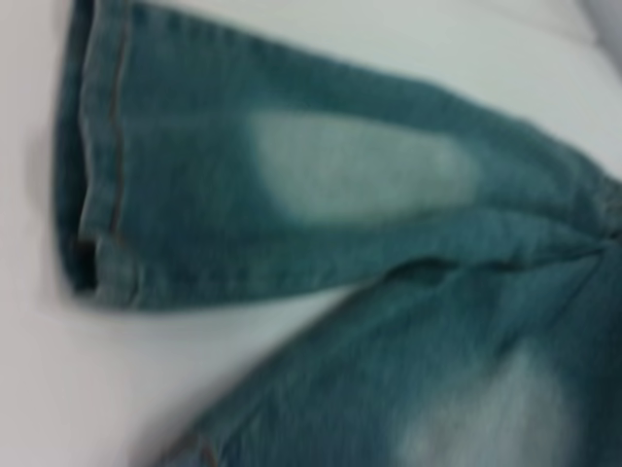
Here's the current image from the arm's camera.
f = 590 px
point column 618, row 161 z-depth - 667 mm
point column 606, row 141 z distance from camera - 672 mm
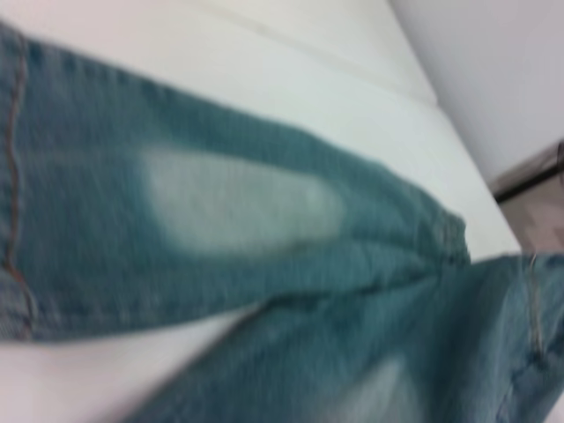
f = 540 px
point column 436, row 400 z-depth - 401 mm
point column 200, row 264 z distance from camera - 300 mm
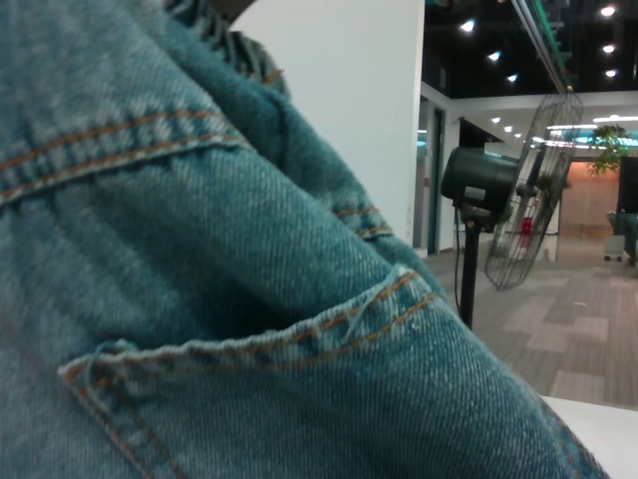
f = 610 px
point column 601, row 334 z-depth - 3452 mm
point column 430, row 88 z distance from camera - 6609 mm
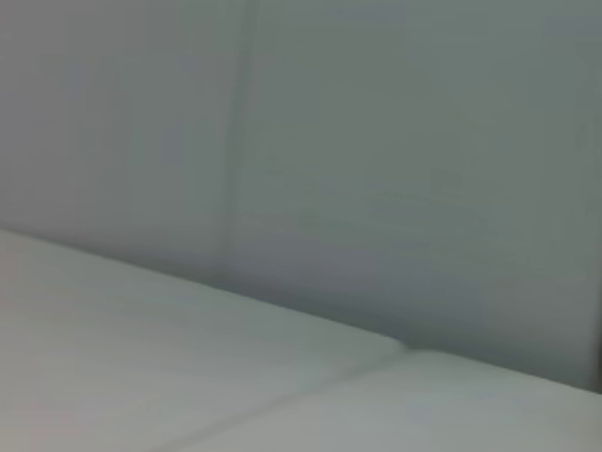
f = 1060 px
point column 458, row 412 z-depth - 759 mm
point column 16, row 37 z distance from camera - 1181 mm
